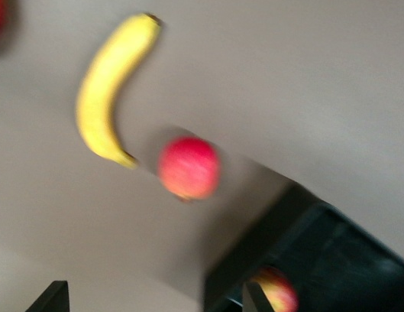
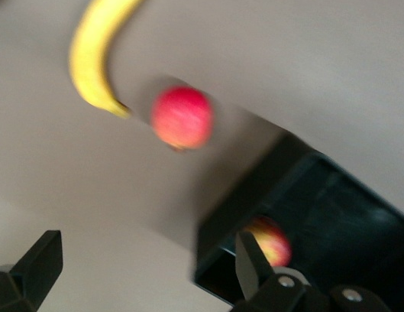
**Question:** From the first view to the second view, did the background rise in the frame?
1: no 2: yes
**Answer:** 2

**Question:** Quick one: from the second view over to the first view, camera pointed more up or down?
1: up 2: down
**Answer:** 1

